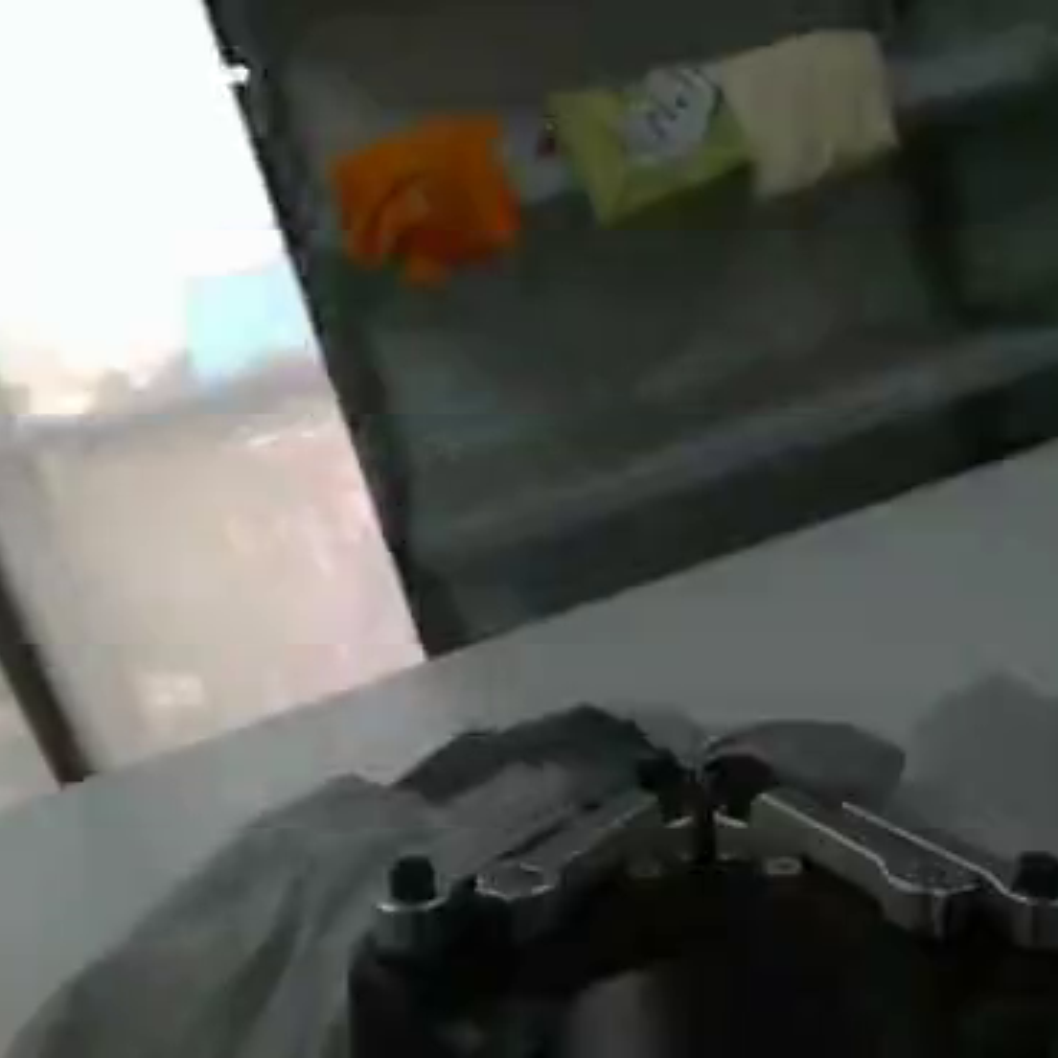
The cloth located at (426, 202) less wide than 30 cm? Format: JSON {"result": true}
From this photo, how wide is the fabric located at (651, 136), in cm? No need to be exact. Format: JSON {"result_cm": 19}
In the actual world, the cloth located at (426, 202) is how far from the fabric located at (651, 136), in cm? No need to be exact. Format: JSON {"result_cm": 26}
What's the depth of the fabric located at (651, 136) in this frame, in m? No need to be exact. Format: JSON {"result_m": 1.06}
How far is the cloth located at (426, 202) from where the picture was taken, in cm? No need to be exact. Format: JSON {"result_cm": 100}
